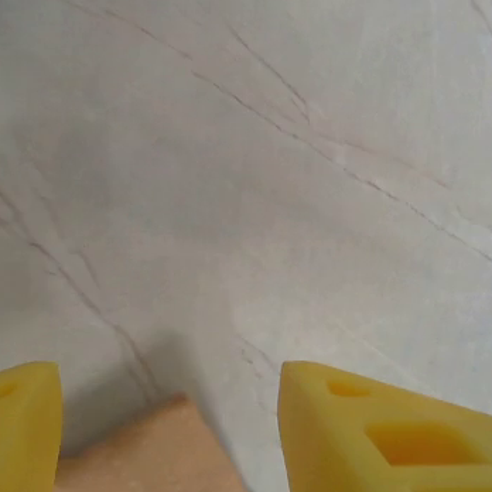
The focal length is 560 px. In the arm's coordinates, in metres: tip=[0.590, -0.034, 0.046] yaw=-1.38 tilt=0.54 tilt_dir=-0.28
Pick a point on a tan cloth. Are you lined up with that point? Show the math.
Tan cloth: at (163, 468)
Where the gripper would land: (144, 358)
Error right in the picture ≈ 0.004 m
Error up in the picture ≈ -0.023 m
Picture right, in the arm's axes = (cos(yaw), sin(yaw)) = (cos(-1.38), sin(-1.38)) = (0.190, -0.982)
Picture up, in the arm's axes = (-sin(yaw), cos(yaw)) = (0.982, 0.190)
Move = error right × picture right + error up × picture up = 0.004 × (0.190, -0.982) + (-0.023) × (0.982, 0.190) = (-0.022, -0.008) m
Goal = tip + move = (0.590, -0.034) + (-0.022, -0.008) = (0.568, -0.042) m
Distance to move = √((-0.022)² + (-0.008)²) = 0.023 m
Lined up (within 0.02 m)? 0.023 ≥ 0.02, so no
